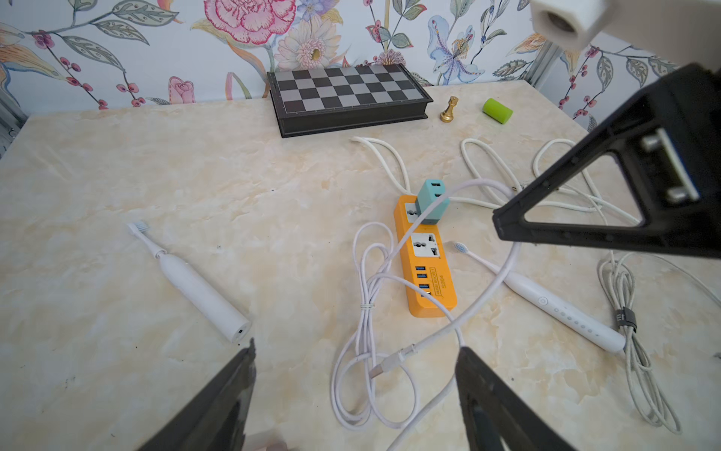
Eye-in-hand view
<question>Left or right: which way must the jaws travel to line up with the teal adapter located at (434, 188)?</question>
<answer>right</answer>
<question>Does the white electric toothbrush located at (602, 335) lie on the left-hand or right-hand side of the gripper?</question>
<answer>right</answer>
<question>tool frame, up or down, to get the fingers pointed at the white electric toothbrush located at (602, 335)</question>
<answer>down</answer>
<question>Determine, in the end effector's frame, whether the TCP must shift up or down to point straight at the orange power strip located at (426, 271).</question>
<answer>down</answer>
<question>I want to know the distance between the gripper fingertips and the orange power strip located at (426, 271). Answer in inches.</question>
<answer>9.1</answer>
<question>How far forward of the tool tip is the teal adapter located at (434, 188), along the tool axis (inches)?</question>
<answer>9.7</answer>
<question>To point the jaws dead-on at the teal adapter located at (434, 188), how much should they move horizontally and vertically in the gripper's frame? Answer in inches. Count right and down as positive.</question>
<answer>3.9, 1.0</answer>
